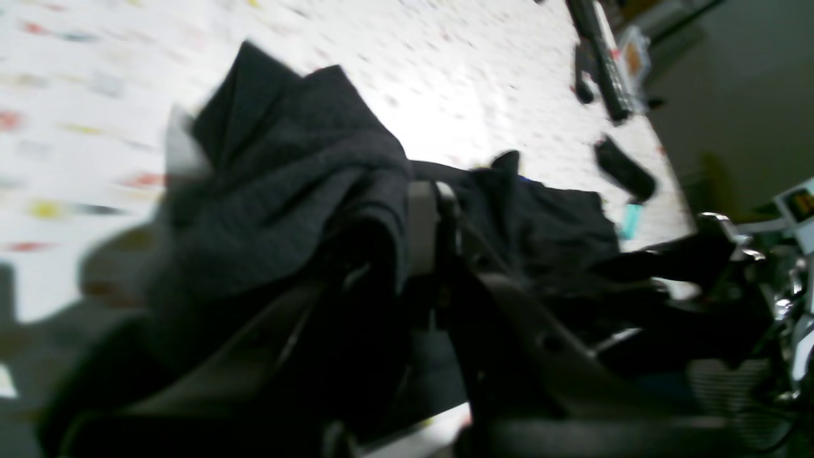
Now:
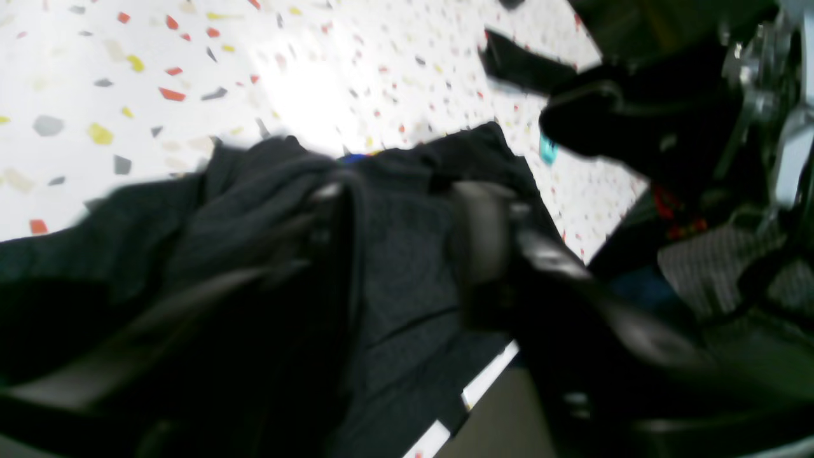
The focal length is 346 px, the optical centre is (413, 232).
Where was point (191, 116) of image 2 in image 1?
[449, 108]
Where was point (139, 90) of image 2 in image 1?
[429, 85]
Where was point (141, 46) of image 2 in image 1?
[432, 62]
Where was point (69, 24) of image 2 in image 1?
[404, 39]
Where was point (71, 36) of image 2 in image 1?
[405, 45]
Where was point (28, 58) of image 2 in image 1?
[387, 49]
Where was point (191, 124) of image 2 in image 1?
[449, 112]
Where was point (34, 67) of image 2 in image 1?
[389, 55]
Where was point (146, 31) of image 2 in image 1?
[435, 55]
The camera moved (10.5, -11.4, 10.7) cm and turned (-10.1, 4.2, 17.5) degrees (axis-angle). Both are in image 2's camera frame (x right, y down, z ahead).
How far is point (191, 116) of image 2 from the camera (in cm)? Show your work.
Match in image 1: (449, 108)
Lens distortion: small
Corrected for the turn = (449, 108) rotated by (10.1, -4.2, -17.5) degrees = (374, 33)
Disparity in x = 374 - 191 = 183 px
Pixels from centre = 374 - 413 = -39 px
Depth = (focal length * move right - pixels from centre * move ahead) / disparity = (346 * 10.5 - (-39) * 10.7) / 183 = (3633 - (-417.3)) / 183 = 4050.3 / 183 = 22.1 cm
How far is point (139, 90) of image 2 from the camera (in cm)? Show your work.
Match in image 1: (429, 85)
Lens distortion: small
Corrected for the turn = (429, 85) rotated by (10.1, -4.2, -17.5) degrees = (345, 13)
Disparity in x = 345 - 139 = 206 px
Pixels from centre = 345 - 413 = -68 px
Depth = (focal length * move right - pixels from centre * move ahead) / disparity = (346 * 10.5 - (-68) * 10.7) / 206 = (3633 - (-727.6)) / 206 = 4360.6 / 206 = 21.2 cm
